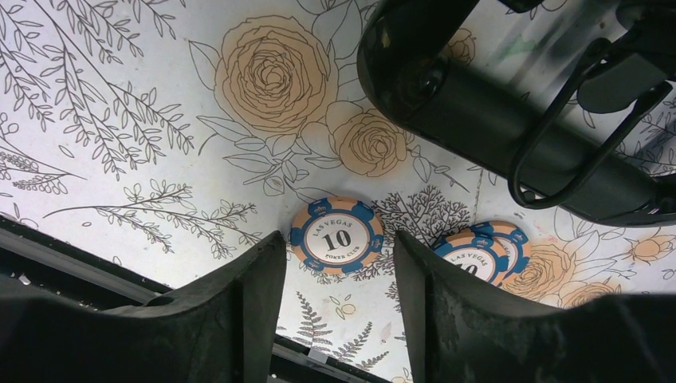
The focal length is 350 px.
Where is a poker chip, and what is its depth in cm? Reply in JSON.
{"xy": [336, 227], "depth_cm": 14.2}
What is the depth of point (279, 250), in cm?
13.4
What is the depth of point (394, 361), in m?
0.20
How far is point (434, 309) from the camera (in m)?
0.08
